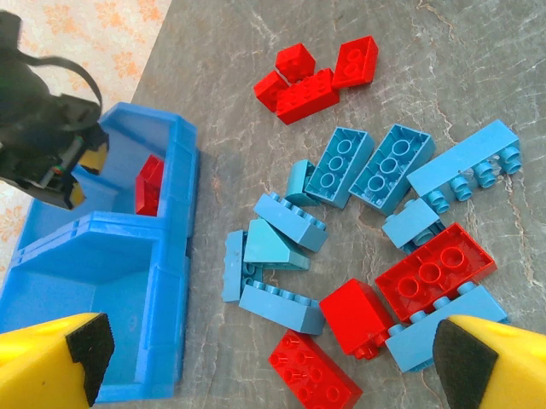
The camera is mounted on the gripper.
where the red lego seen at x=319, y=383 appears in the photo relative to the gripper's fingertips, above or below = below
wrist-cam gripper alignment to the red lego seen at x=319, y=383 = 32 mm to the right, then 136 mm down
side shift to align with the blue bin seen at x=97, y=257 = 204 mm to the left
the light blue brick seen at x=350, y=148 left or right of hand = right
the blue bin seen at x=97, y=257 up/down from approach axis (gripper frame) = 151 mm down
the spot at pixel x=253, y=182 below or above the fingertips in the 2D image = above
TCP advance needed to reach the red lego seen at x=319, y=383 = 82 mm
